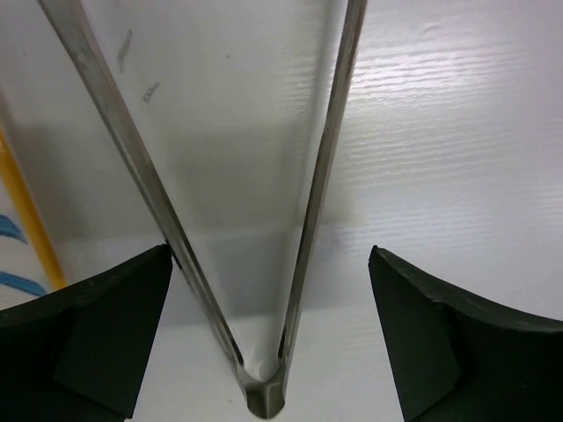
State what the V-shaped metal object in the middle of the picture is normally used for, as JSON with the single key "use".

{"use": "gripping and picking up small items"}

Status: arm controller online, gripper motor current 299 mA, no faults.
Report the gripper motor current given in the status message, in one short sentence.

The gripper motor current is 299 mA.

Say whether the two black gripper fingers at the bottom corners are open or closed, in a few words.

Open, with a wide gap

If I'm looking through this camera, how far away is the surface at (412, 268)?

11.5 centimetres.

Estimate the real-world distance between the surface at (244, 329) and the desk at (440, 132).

13.9 centimetres.

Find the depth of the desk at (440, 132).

15.3 centimetres.

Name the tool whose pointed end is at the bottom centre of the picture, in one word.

Tweezers

